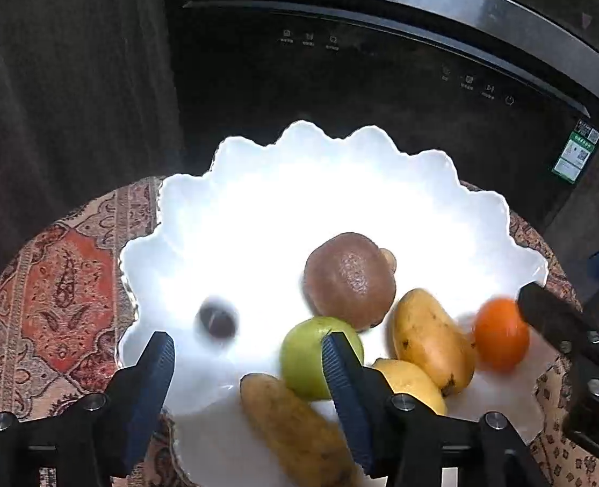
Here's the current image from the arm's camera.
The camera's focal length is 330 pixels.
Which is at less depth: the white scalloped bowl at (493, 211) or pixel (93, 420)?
pixel (93, 420)
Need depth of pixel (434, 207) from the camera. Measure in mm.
264mm
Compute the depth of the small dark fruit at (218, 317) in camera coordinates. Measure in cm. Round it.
20cm
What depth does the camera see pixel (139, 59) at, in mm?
387mm
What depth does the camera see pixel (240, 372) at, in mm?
189mm
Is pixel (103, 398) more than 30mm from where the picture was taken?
yes
